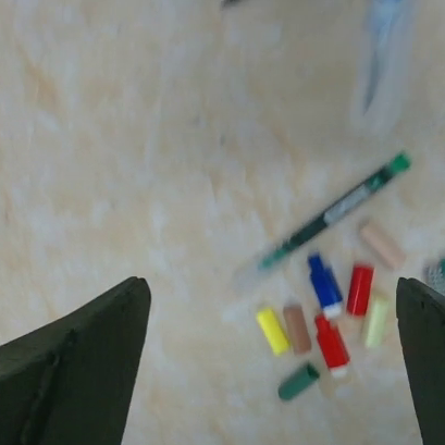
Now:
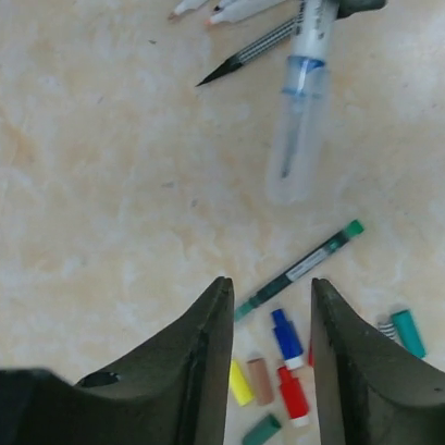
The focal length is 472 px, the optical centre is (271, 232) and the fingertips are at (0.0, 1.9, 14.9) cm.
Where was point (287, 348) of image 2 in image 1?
[325, 295]
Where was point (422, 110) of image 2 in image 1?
out of view
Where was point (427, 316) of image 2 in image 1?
out of view
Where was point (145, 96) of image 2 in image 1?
[165, 22]
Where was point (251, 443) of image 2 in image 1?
[288, 392]
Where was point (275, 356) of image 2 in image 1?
[313, 303]
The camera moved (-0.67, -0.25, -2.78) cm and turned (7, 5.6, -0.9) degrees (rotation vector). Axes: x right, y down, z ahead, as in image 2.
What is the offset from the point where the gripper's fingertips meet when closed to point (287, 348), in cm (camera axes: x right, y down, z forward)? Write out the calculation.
Match in image 1: (325, 295)
Lens distortion: small
Corrected for the turn = (325, 295) rotated by (-7, -5.6, 0.9) degrees = (278, 355)
Disparity in x = 278 - 287 = -9 px, too small to triangulate
Estimated depth: about 31.2 cm
Right of the camera = (x - centre x) * depth / focal length = (287 - 271) * 31.2 / 472 = 1.1 cm
Down from the camera = (y - centre y) * depth / focal length = (348 - 232) * 31.2 / 472 = 7.7 cm
Offset = (right, down, depth) - fingertips = (1.1, 7.7, 31.2) - (0.0, 1.9, 14.9) = (1.1, 5.8, 16.3) cm
If I closed now, would that point be between the fingertips? no
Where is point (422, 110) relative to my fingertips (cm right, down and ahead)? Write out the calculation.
Match in image 1: out of view, so can't triangulate
Estimated depth: about 29.2 cm
Right of the camera = (x - centre x) * depth / focal length = (422 - 271) * 29.2 / 472 = 9.3 cm
Down from the camera = (y - centre y) * depth / focal length = (110 - 232) * 29.2 / 472 = -7.5 cm
Offset = (right, down, depth) - fingertips = (9.3, -7.5, 29.2) - (0.0, 1.9, 14.9) = (9.3, -9.4, 14.3) cm
If I closed now, would that point be between the fingertips? no
